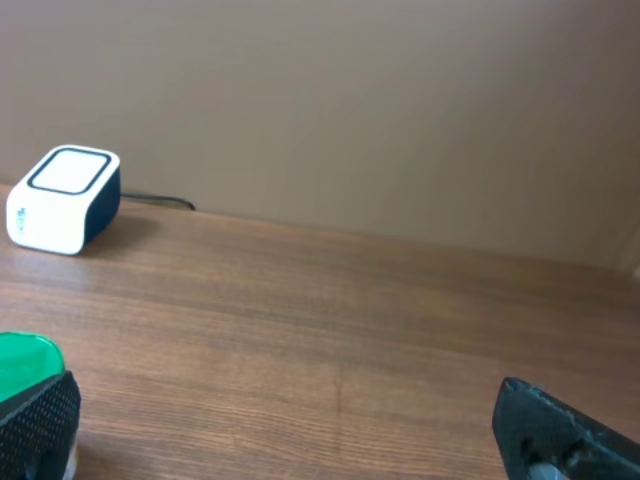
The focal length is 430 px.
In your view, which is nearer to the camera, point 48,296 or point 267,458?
point 267,458

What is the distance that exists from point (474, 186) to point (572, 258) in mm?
202

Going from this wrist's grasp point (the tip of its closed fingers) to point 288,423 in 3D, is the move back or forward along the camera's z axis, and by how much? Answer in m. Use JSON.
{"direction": "forward", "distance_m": 0.219}

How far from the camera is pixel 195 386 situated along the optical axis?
1.074 feet

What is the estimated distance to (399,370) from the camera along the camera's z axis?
388 mm

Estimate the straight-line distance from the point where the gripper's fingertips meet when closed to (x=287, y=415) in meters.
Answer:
0.245

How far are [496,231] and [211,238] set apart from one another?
1.356 ft

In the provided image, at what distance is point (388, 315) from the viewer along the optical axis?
1.525ft

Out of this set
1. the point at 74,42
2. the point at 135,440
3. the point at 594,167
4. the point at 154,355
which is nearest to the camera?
the point at 135,440

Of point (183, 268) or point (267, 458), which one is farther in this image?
point (183, 268)

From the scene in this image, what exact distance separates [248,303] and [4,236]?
0.296 meters

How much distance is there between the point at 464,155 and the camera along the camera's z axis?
0.604m

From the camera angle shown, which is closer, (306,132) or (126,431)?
(126,431)

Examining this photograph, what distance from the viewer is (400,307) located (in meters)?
0.483

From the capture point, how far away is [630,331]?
0.530 m

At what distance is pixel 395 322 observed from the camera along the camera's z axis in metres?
0.454

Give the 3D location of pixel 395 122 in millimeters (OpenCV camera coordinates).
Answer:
(98, -156, 579)

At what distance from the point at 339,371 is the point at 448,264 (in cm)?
28.6

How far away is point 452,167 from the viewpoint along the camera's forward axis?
2.001ft

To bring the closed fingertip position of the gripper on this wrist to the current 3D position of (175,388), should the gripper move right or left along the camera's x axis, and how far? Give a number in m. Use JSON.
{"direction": "left", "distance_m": 0.103}

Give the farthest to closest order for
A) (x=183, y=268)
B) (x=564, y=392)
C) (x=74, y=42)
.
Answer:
(x=74, y=42), (x=183, y=268), (x=564, y=392)

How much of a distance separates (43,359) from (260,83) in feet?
1.411

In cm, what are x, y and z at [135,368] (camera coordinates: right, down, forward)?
(-14.6, 10.2, 33.1)

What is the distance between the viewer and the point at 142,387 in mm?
316

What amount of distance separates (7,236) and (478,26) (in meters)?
0.606

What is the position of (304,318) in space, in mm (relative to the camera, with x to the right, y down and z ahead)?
(-16, 78, 432)

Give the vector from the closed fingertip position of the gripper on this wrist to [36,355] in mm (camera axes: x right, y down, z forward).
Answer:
(-142, 27, 122)
